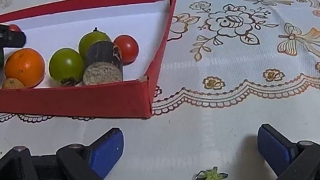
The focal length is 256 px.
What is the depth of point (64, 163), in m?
0.075
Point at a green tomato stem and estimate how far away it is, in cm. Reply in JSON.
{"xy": [210, 178], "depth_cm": 13.7}
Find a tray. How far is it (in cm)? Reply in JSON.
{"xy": [57, 104], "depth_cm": 17.3}
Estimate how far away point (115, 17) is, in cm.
32.2
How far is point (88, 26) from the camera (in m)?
0.309
